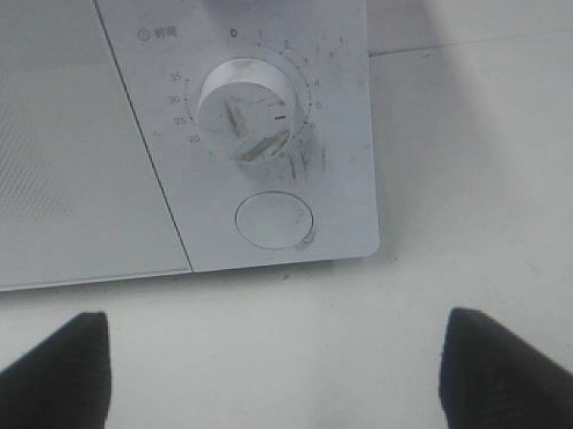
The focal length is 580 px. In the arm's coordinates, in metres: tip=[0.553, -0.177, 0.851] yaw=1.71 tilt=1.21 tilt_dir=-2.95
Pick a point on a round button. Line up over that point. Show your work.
Round button: pixel (273, 220)
Going straight down, the gripper lands: below the picture
Error right in the picture ≈ -0.009 m
Error up in the picture ≈ 0.122 m
Picture right, in the arm's axes = (cos(yaw), sin(yaw)) = (cos(1.71), sin(1.71)) = (-0.139, 0.990)
Picture up, in the arm's axes = (-sin(yaw), cos(yaw)) = (-0.990, -0.139)
Move = error right × picture right + error up × picture up = -0.009 × (-0.139, 0.990) + 0.122 × (-0.990, -0.139) = (-0.120, -0.026) m
Target = tip + move = (0.553, -0.177) + (-0.120, -0.026) = (0.433, -0.203) m
Length of the move = √((-0.120)² + (-0.026)²) = 0.123 m
Lined up before moving (within 0.02 m)? 0.123 ≥ 0.02, so no
